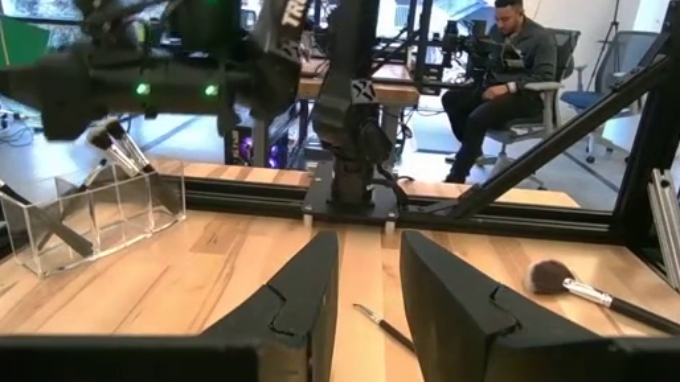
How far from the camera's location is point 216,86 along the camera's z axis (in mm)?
381

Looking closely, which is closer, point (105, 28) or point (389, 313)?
point (105, 28)

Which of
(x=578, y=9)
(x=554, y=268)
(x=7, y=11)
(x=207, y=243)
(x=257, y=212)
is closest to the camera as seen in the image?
(x=554, y=268)

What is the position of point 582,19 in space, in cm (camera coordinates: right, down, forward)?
(203.6, -144.4, 356.2)

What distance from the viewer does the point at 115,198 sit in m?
0.473

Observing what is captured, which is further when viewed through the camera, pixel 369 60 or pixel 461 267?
pixel 369 60

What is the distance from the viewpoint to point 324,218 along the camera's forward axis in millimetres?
561

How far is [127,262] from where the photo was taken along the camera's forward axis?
0.457 metres

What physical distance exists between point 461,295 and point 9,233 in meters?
0.503

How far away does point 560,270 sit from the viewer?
0.466 metres

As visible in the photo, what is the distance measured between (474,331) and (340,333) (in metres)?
0.329

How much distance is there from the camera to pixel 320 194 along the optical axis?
59.5cm

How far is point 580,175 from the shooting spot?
10.742ft

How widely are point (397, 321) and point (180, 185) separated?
325 mm

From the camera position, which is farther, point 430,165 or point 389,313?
point 430,165

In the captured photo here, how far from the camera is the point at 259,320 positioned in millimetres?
62

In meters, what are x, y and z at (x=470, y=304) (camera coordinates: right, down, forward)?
(0.021, 0.018, 0.069)

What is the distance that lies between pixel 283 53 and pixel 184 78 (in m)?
0.096

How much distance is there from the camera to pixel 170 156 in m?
3.213

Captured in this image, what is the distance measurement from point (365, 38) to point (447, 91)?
209.7 centimetres

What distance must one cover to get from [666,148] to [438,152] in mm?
2956

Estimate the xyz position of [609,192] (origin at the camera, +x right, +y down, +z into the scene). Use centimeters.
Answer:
(187.2, 0.9, 299.9)

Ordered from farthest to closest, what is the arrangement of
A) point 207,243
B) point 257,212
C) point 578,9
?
point 578,9, point 257,212, point 207,243
